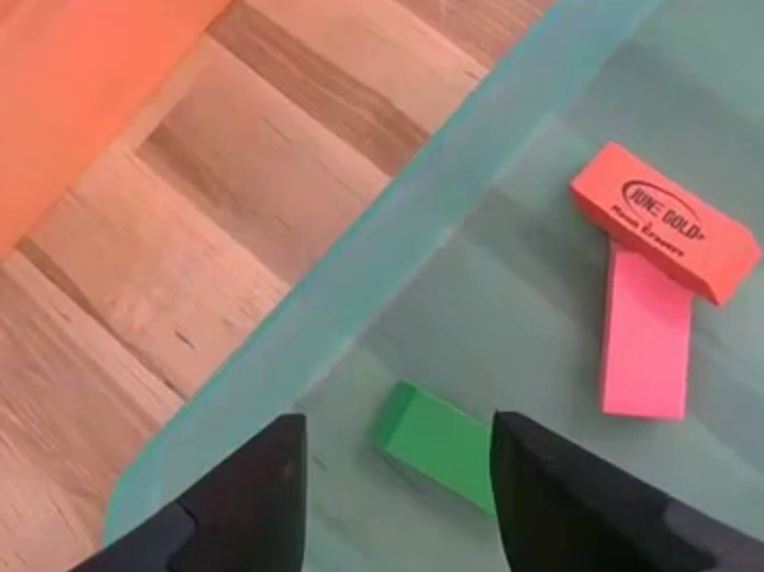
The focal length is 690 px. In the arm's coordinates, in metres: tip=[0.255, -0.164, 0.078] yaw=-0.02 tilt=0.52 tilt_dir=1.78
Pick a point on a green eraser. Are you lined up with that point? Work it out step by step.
Green eraser: pixel (425, 431)
Going straight down, the gripper lands at: (418, 434)
Offset right in the image ≈ 0.002 m
Offset up in the image ≈ 0.001 m
Image right, in the arm's axes = (cos(yaw), sin(yaw)) = (cos(-0.02), sin(-0.02)) = (1.000, -0.020)
Image up, in the arm's axes = (-sin(yaw), cos(yaw)) = (0.020, 1.000)
Move = offset right · image right + offset up · image up = 0.002 · (1.000, -0.020) + 0.001 · (0.020, 1.000) = (0.002, 0.001) m
New position = tip + move = (0.255, -0.164) + (0.002, 0.001) = (0.257, -0.163) m
Distance to move = √(0.002² + 0.001²) = 0.002 m
Lined up (within 0.02 m)? 0.002 < 0.02, so yes
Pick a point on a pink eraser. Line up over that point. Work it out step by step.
Pink eraser: pixel (646, 345)
Going straight down, the gripper lands at: (418, 434)
Offset right in the image ≈ 0.062 m
Offset up in the image ≈ 0.023 m
Image right, in the arm's axes = (cos(yaw), sin(yaw)) = (cos(-0.02), sin(-0.02)) = (1.000, -0.020)
Image up, in the arm's axes = (-sin(yaw), cos(yaw)) = (0.020, 1.000)
Move = offset right · image right + offset up · image up = 0.062 · (1.000, -0.020) + 0.023 · (0.020, 1.000) = (0.062, 0.022) m
New position = tip + move = (0.255, -0.164) + (0.062, 0.022) = (0.317, -0.142) m
Distance to move = √(0.062² + 0.022²) = 0.066 m
Lined up already (within 0.02 m)? 0.066 ≥ 0.02, so no
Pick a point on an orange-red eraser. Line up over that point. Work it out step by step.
Orange-red eraser: pixel (701, 248)
Going straight down, the gripper lands at: (418, 434)
Offset right in the image ≈ 0.075 m
Offset up in the image ≈ 0.049 m
Image right, in the arm's axes = (cos(yaw), sin(yaw)) = (cos(-0.02), sin(-0.02)) = (1.000, -0.020)
Image up, in the arm's axes = (-sin(yaw), cos(yaw)) = (0.020, 1.000)
Move = offset right · image right + offset up · image up = 0.075 · (1.000, -0.020) + 0.049 · (0.020, 1.000) = (0.076, 0.048) m
New position = tip + move = (0.255, -0.164) + (0.076, 0.048) = (0.331, -0.116) m
Distance to move = √(0.076² + 0.048²) = 0.090 m
Lined up already (within 0.02 m)? 0.090 ≥ 0.02, so no
